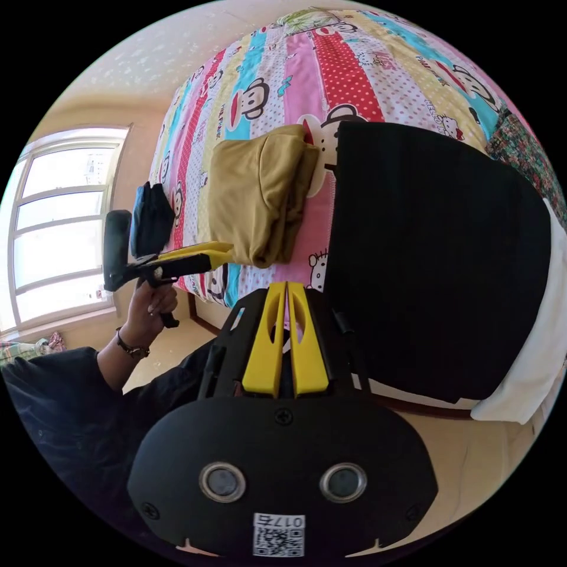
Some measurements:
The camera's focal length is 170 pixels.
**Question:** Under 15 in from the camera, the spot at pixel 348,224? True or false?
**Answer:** True.

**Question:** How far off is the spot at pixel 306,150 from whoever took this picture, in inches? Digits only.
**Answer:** 8.4

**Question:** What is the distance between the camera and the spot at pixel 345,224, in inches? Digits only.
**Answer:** 6.7

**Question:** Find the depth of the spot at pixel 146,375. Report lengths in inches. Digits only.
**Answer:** 31.2

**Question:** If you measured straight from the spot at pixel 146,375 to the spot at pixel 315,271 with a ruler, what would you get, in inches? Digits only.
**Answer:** 49.8

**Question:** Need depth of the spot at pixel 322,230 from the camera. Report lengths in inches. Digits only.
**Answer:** 9.8

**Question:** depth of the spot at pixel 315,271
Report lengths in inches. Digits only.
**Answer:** 10.4

